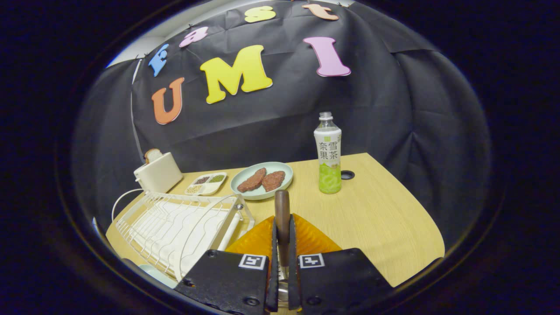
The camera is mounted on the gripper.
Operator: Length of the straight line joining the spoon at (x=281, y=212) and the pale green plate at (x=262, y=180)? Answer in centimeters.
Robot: 31.1
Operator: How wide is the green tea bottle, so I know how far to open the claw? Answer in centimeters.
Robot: 5.2
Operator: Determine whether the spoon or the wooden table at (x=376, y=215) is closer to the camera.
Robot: spoon
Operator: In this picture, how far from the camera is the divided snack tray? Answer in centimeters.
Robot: 46.2
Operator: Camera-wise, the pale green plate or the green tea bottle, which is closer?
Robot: green tea bottle
